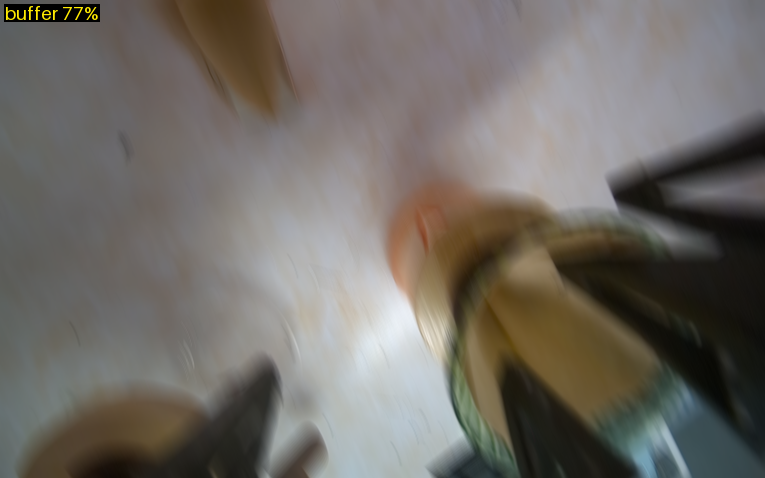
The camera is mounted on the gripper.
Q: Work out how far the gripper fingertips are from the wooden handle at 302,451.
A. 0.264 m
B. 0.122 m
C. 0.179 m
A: C
